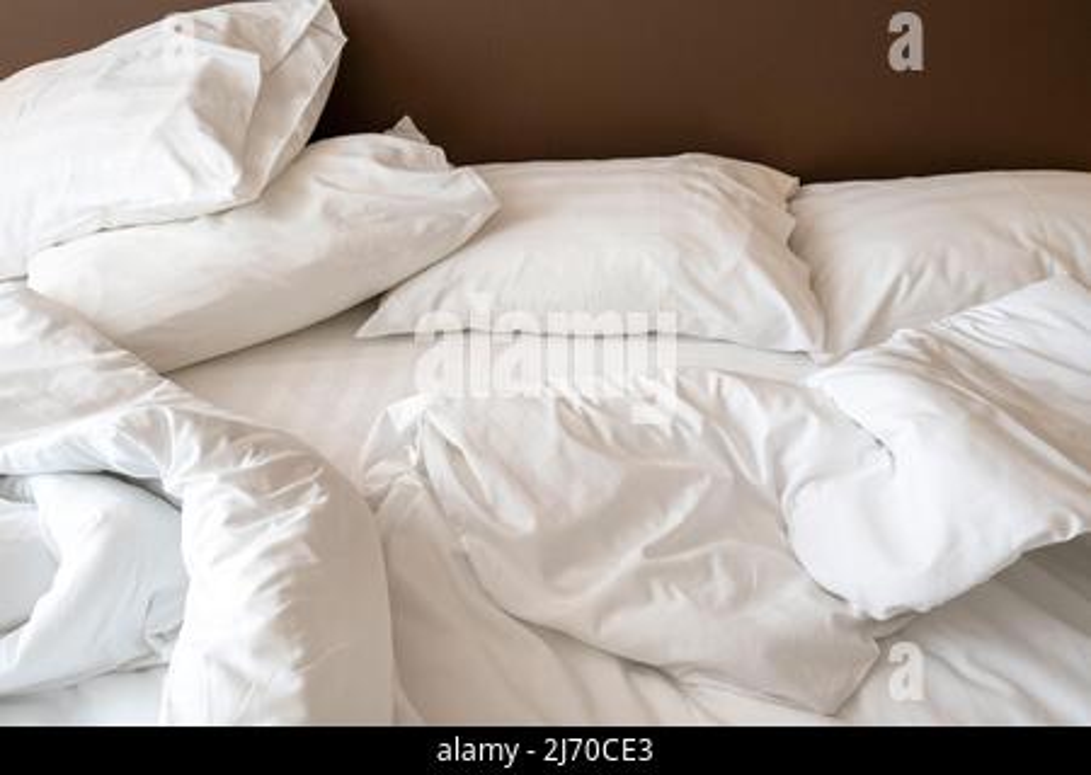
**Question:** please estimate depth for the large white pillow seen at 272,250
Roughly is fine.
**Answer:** The distance between the lens and the large white pillow seen at 272,250 is 2.3 m.

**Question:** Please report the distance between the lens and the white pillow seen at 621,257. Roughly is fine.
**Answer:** Seen from the camera, the white pillow seen at 621,257 lies at a depth of 2.3 m.

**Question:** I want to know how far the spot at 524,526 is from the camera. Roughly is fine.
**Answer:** Measured from the camera, the spot at 524,526 is 1.9 m away.

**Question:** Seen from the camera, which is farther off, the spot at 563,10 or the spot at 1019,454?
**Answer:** Given the spot at 563,10 and the spot at 1019,454, the farther one from the lens is the spot at 563,10.

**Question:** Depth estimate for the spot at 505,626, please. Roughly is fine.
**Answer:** The distance between the lens and the spot at 505,626 is 1.8 m.

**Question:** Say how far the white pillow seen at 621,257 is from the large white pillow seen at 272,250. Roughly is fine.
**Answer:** The 3D distance between the white pillow seen at 621,257 and the large white pillow seen at 272,250 comes to 0.5 m.

